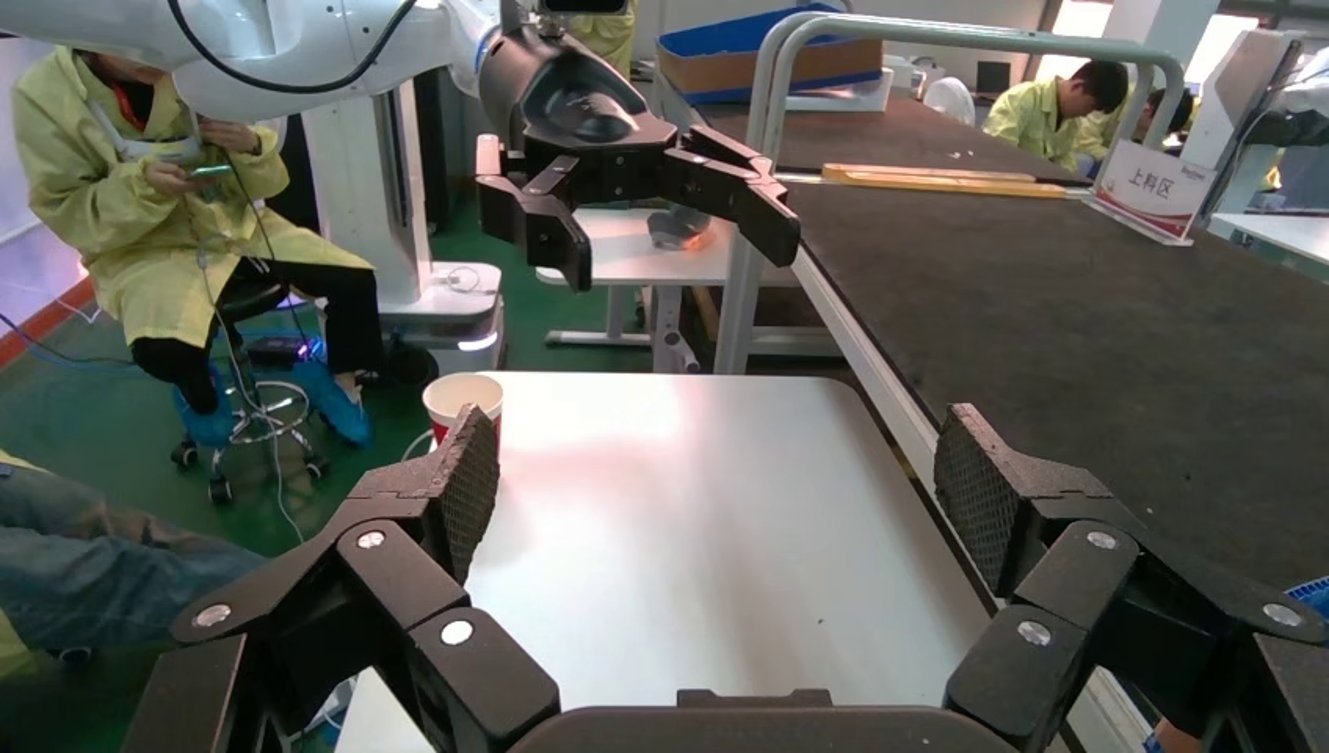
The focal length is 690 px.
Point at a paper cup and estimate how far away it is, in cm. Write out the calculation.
Location: (445, 392)
Edge pixels: (426, 410), (502, 400)
Size in the image = √((502 − 426)² + (410 − 400)²) = 77 px
Actual size ≈ 8.4 cm
Distance = focal length × actual size / size in the image = 690 × 8.4 / 77 = 75.3 cm
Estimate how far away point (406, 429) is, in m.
2.163
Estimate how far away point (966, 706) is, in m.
0.069
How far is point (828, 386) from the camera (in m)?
0.999
